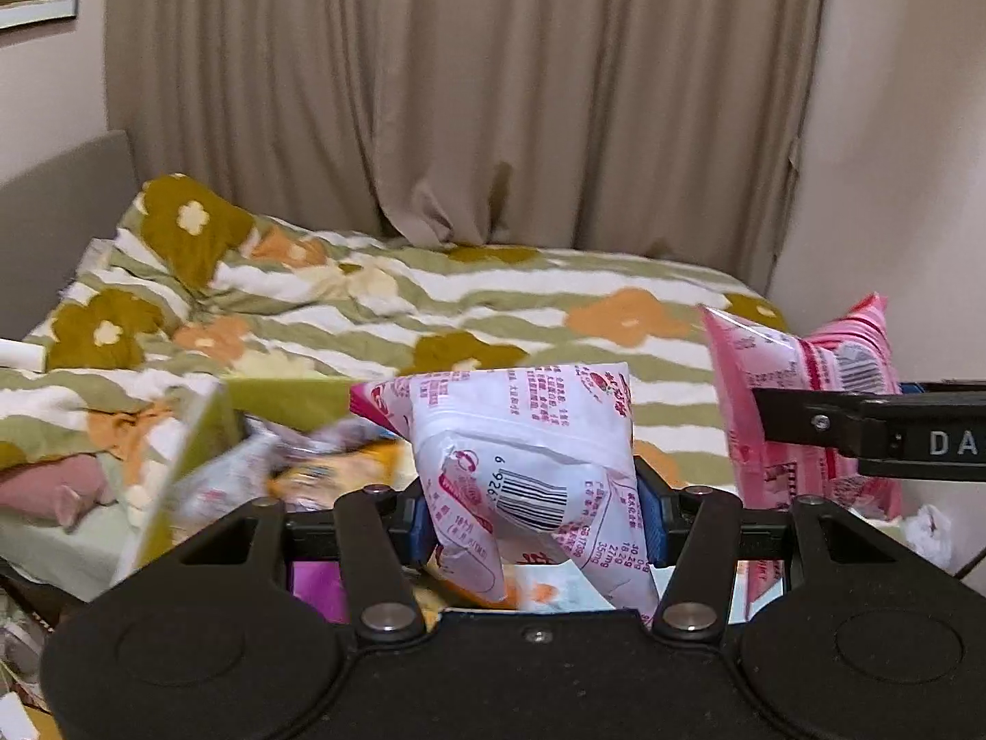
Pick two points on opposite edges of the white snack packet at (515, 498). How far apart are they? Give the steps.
True size ≈ 5.1 cm
Edge pixels: (429, 510), (636, 483)
Size in pixels = √((636 - 429)² + (510 - 483)²) = 209 px
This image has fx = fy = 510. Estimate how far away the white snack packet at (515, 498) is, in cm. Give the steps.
Depth = focal length · true size / size in pixels = 510 · 5.1 / 209 = 12.4 cm
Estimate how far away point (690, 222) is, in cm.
145.6
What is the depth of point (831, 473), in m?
0.16
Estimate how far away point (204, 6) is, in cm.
92.7
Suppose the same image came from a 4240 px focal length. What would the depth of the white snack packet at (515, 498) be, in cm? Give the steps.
Depth = focal length · true size / size in pixels = 4240 · 5.1 / 209 = 103.5 cm
